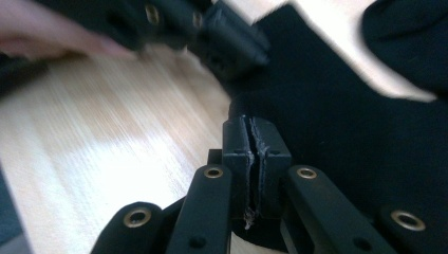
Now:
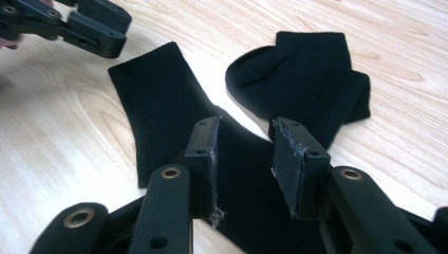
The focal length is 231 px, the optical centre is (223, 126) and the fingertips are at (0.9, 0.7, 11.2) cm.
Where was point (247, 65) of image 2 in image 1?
[395, 9]
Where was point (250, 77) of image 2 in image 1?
[402, 26]
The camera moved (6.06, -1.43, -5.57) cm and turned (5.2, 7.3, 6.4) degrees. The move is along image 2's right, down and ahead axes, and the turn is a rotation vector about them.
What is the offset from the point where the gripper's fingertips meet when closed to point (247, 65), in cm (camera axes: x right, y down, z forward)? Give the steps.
Match in image 1: (395, 9)
Lens distortion: small
Corrected for the turn = (395, 9) rotated by (-5.2, -7.3, -6.4) degrees = (336, 27)
Parallax in x = 336 - 247 = 89 px
Pixels from centre = 336 - 223 = 113 px
Depth = (focal length · move right - pixels from centre · move ahead) / parallax = (231 · 6.06 - 113 · (-5.57)) / 89 = (1399.86 - (-629.41)) / 89 = 2029.27 / 89 = 22.8 cm
Right of the camera = (x - centre x) · depth / focal length = (247 - 223) · 22.8 / 231 = 2.4 cm
Down from the camera = (y - centre y) · depth / focal length = (65 - 126) · 22.8 / 231 = -6.0 cm
Offset = (right, down, depth) - fingertips = (2.4, -6.0, 22.8) - (0.9, 0.7, 11.2) = (1.5, -6.7, 11.6) cm
Between the fingers? no
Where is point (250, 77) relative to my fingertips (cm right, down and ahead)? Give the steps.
Match in image 1: (402, 26)
Lens distortion: small
Corrected for the turn = (402, 26) rotated by (-5.2, -7.3, -6.4) degrees = (344, 41)
Parallax in x = 344 - 250 = 94 px
Pixels from centre = 344 - 223 = 121 px
Depth = (focal length · move right - pixels from centre · move ahead) / parallax = (231 · 6.06 - 121 · (-5.57)) / 94 = (1399.86 - (-673.97)) / 94 = 2073.83 / 94 = 22.1 cm
Right of the camera = (x - centre x) · depth / focal length = (250 - 223) · 22.1 / 231 = 2.6 cm
Down from the camera = (y - centre y) · depth / focal length = (77 - 126) · 22.1 / 231 = -4.7 cm
Offset = (right, down, depth) - fingertips = (2.6, -4.7, 22.1) - (0.9, 0.7, 11.2) = (1.7, -5.4, 10.9) cm
Between the fingers? no
